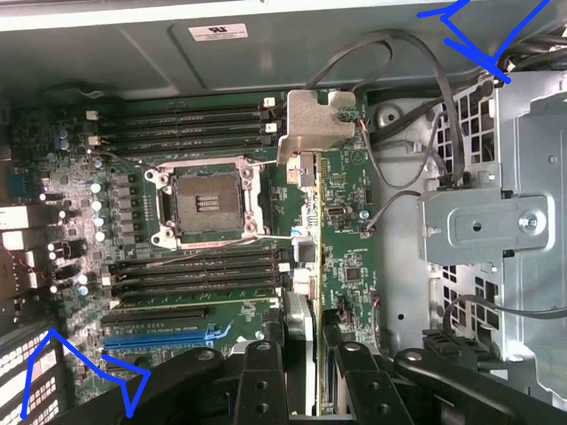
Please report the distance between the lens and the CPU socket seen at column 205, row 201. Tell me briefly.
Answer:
It's about 299 millimeters away.
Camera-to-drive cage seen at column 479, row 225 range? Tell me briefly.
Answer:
Looks like 229 millimeters.
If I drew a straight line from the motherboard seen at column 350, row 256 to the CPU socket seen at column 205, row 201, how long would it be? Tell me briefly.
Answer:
Estimated: 135 millimeters.
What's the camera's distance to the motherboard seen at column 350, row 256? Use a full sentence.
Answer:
The motherboard seen at column 350, row 256 sits about 308 millimeters away.
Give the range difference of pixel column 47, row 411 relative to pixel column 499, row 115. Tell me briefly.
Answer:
Approximately 59 millimeters.
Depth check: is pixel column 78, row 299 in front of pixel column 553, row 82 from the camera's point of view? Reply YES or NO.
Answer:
NO
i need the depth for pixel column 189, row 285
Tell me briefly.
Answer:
Close to 303 millimeters.
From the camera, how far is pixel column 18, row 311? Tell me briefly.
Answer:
That's 281 millimeters.
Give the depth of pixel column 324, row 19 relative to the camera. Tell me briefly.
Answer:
Pixel column 324, row 19 sits about 181 millimeters away.
